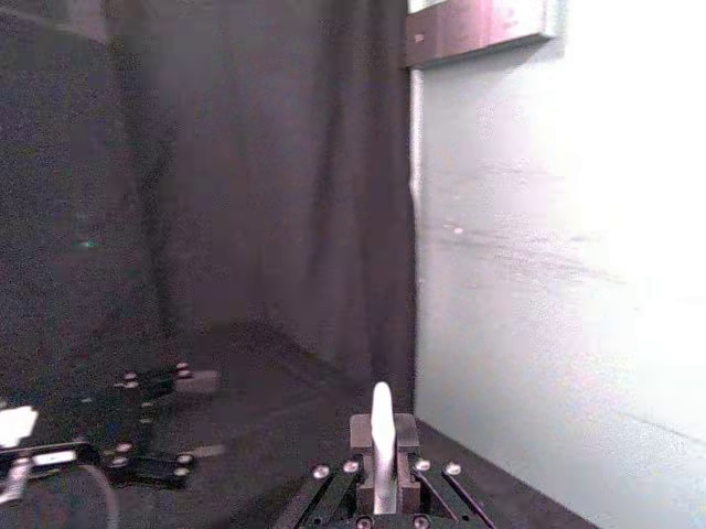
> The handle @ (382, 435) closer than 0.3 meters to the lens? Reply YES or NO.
YES
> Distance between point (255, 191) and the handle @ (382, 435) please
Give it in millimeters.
About 710 millimeters, straight-line.
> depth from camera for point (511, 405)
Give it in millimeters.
That's 779 millimeters.
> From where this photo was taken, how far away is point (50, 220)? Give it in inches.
Approximately 25.8 inches.
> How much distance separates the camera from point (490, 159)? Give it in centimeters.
The depth is 73.4 centimeters.
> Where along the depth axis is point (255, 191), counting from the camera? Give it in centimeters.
80.2 centimeters.
